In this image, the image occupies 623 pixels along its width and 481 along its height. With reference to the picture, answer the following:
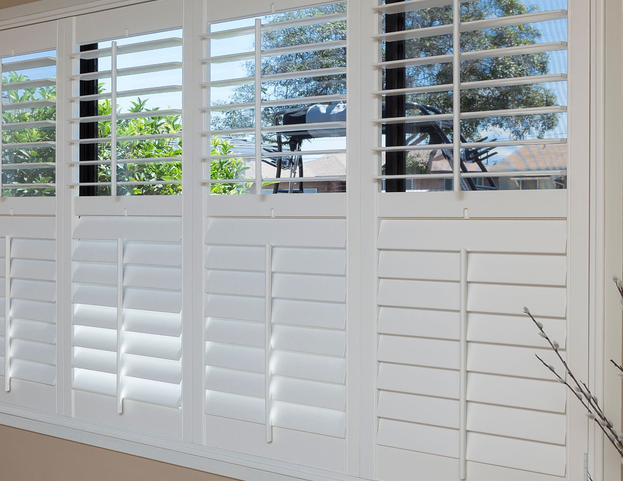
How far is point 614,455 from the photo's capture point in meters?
1.93

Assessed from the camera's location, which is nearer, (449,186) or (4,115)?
(449,186)

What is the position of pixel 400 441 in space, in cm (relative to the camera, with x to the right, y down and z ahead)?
(25, 57, 221)

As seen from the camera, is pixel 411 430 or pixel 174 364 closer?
pixel 411 430

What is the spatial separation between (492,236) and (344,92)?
622 mm

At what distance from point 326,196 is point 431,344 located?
538 millimetres

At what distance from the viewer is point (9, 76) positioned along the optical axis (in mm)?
3092

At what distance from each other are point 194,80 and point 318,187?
59 cm

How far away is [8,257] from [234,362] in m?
1.19

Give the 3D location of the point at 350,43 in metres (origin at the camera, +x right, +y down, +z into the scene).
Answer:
(0.11, -0.57, 2.29)

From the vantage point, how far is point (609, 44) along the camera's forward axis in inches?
76.8

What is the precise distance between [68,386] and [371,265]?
4.45 feet

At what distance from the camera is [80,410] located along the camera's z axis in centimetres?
285

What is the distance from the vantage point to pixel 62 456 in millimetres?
2906

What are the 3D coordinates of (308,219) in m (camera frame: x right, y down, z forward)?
(-0.01, -0.06, 2.38)

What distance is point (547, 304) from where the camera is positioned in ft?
6.64

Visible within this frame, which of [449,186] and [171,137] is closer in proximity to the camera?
[449,186]

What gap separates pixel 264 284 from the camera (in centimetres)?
245

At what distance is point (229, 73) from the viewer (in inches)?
100

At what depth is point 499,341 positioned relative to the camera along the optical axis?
2.08 metres

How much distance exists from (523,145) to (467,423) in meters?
0.75
